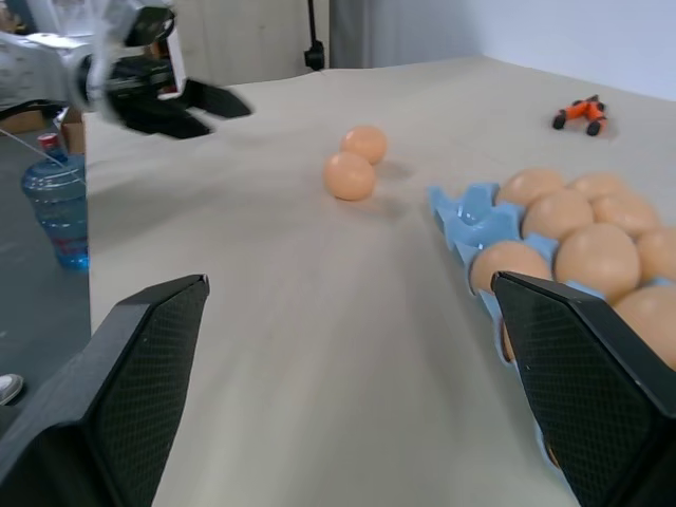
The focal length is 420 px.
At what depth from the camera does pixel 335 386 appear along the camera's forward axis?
0.211 m

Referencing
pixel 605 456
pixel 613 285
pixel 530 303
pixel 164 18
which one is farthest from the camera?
pixel 164 18

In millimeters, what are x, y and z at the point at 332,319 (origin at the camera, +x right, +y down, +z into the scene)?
(-1, 41, 250)

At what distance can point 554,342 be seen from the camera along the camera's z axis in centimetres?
7.7

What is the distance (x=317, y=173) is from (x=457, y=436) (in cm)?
29.3

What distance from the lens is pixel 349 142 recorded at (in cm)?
41.2

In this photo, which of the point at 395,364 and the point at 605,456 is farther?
the point at 395,364

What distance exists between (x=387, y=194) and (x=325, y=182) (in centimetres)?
5.8

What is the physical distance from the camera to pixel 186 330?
0.290 feet

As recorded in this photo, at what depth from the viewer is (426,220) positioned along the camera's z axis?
13.60 inches

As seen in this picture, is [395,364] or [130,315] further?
[395,364]

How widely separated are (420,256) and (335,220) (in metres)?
0.082

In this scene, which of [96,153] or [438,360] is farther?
[96,153]

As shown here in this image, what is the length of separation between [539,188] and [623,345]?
0.259 metres

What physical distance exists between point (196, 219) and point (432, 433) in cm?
25.2

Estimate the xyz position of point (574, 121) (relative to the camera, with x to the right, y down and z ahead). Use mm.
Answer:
(317, -169, 546)

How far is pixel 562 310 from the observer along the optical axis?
0.075 meters

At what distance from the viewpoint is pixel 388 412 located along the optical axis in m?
0.198

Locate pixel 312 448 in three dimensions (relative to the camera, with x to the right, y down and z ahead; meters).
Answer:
(-0.009, 0.088, 0.184)

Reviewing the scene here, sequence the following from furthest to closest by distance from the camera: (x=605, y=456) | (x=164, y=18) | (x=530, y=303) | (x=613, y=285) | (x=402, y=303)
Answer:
(x=164, y=18), (x=402, y=303), (x=613, y=285), (x=530, y=303), (x=605, y=456)

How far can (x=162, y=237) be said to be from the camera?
1.077 feet

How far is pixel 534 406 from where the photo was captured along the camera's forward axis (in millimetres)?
84

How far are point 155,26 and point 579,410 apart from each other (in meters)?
0.365
